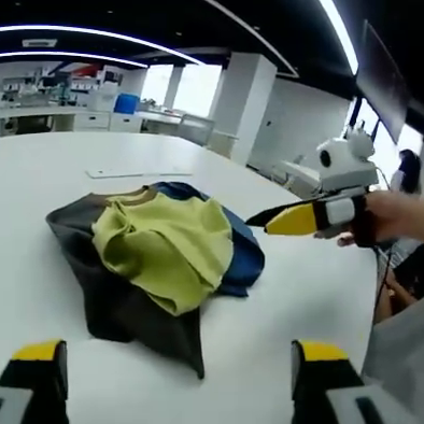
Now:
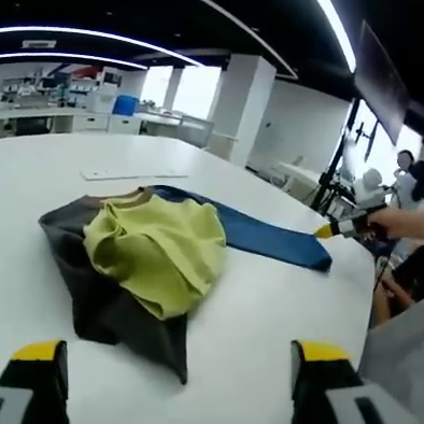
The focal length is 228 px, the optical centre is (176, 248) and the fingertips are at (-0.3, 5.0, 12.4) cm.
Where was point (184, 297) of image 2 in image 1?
[197, 292]
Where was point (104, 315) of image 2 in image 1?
[118, 313]
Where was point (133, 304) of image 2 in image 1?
[146, 300]
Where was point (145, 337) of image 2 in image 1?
[160, 333]
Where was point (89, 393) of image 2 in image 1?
[104, 391]
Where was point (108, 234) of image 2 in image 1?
[117, 231]
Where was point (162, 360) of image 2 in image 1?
[178, 355]
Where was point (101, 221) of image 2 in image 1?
[109, 218]
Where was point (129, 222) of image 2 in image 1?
[137, 219]
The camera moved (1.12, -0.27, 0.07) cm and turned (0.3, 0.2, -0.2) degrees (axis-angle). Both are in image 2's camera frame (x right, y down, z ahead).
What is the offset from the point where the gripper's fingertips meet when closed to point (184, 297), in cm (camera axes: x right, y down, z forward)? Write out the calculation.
In image 1: (197, 292)
Lens distortion: small
Corrected for the turn = (197, 292) rotated by (-0.3, -0.2, 0.2) degrees = (196, 293)
Parallax in x = 196 − 184 = 12 px
Pixels from centre = 196 − 176 = 20 px
Depth = (focal length × move right − pixels from centre × move ahead) / parallax = (228 × 1.12 − 20 × 0.07) / 12 = (255.36 − 1.4) / 12 = 253.96 / 12 = 21.2 cm
Right of the camera ≈ 0.8 cm
Down from the camera ≈ 4.7 cm
From the fingertips = (right, down, depth) − fingertips = (0.8, 4.7, 21.2) − (-0.3, 5.0, 12.4) = (1.1, -0.3, 8.8) cm
Between the fingers? no
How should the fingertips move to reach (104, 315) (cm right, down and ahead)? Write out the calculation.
In image 1: (118, 313)
Lens distortion: too large to triangulate
Estimated depth ≈ 18.9 cm
Right of the camera ≈ -6.3 cm
Down from the camera ≈ 6.0 cm
From the fingertips = (right, down, depth) − fingertips = (-6.3, 6.0, 18.9) − (-0.3, 5.0, 12.4) = (-6.0, 1.0, 6.5) cm
Between the fingers? no
